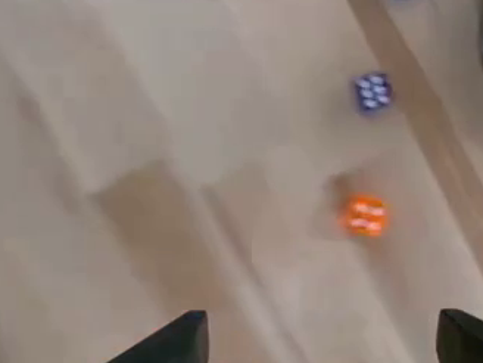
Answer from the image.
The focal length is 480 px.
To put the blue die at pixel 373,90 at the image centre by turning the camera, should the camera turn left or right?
right
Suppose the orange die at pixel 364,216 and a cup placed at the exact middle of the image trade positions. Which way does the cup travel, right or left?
right
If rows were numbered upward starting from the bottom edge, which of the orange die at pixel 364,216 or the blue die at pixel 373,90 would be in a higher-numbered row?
the blue die
